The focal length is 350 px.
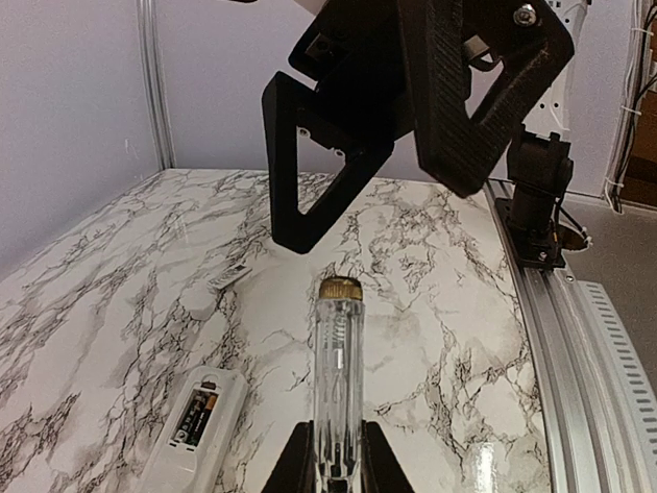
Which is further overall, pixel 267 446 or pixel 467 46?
pixel 267 446

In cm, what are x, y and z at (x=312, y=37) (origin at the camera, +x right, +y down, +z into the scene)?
(-0.8, -9.6, 14.3)

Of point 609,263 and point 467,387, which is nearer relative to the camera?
point 467,387

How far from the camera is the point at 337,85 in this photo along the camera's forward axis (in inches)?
5.94

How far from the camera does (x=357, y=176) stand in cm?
15.2

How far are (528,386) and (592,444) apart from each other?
77 mm

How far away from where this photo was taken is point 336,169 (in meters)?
0.69

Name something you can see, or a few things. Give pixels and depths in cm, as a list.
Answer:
- thin pale flat strip [225,276]: 39.0 cm
- dark batteries [195,416]: 21.5 cm
- white remote control [187,441]: 19.6 cm

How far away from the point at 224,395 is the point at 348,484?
17.7cm

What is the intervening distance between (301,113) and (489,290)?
300 mm

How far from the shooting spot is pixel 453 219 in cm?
50.2

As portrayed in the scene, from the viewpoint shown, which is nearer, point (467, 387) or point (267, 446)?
point (267, 446)

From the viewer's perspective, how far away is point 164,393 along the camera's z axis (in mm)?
252

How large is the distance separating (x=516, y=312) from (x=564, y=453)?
0.16 meters

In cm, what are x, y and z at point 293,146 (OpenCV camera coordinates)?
(-1.4, -4.0, 13.7)

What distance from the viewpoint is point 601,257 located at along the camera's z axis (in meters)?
0.40

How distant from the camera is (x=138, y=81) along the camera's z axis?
2.204 ft

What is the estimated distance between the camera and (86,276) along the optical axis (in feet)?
1.30
